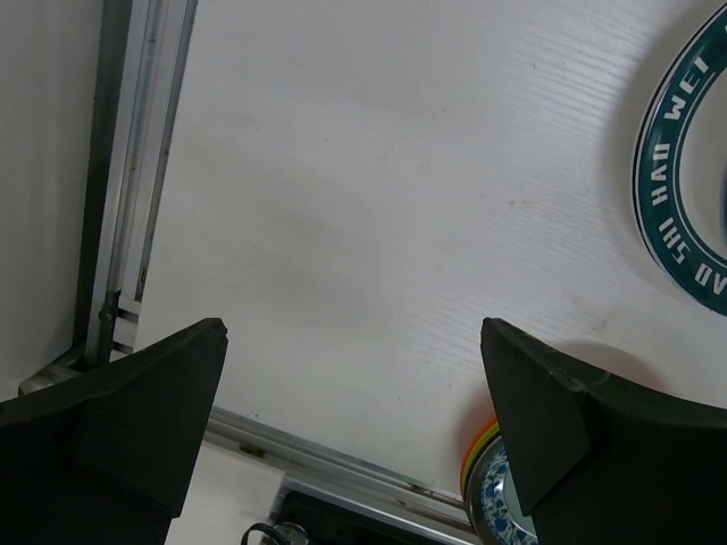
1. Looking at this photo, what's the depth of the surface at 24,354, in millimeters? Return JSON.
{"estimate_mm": 334}
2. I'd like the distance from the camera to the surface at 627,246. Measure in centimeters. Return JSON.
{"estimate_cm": 25.0}
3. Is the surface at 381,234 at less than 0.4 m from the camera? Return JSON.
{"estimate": true}
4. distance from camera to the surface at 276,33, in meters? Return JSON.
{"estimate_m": 0.233}
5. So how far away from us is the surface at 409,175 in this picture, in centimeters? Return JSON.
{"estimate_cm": 25.1}
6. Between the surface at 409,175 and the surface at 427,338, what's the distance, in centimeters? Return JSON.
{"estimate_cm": 10.3}
